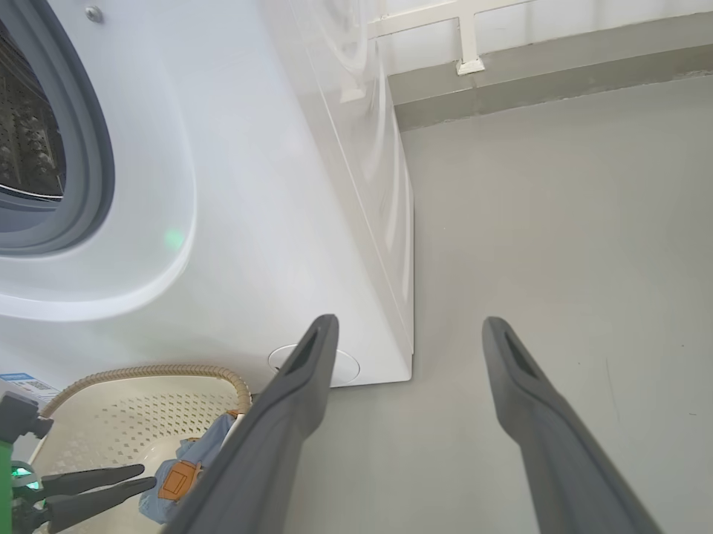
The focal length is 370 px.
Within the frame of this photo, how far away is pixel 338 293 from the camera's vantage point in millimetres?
321

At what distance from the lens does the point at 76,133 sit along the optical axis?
10.03 inches

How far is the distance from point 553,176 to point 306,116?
1.820ft

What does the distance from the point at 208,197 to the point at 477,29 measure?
2.662 ft

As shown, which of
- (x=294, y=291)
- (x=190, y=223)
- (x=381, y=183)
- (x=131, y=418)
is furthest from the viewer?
(x=131, y=418)

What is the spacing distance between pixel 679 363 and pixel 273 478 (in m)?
0.464

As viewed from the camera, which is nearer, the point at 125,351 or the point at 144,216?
the point at 144,216

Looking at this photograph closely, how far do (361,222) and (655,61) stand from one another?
83.0 centimetres

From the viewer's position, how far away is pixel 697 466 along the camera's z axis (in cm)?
28.5

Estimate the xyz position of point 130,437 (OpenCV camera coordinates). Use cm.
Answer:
(-29.4, 22.4, 50.0)

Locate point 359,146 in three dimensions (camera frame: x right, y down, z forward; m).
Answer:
(0.003, -0.103, 0.310)

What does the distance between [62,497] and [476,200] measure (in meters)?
0.636

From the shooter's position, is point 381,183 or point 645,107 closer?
point 381,183

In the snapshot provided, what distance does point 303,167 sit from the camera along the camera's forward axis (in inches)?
9.21

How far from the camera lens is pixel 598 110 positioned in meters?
0.691

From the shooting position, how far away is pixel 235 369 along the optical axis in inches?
17.45

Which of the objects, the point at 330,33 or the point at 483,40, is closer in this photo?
the point at 330,33

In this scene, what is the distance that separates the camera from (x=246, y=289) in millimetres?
330

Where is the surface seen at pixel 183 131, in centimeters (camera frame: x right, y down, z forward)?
(-10.4, -8.2, 23.0)

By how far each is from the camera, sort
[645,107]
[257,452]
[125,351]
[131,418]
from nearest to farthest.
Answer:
[257,452] → [125,351] → [131,418] → [645,107]

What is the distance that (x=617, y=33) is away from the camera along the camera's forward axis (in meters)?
0.741

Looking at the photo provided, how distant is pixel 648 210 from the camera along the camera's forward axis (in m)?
0.493

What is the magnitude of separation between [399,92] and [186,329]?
705 millimetres
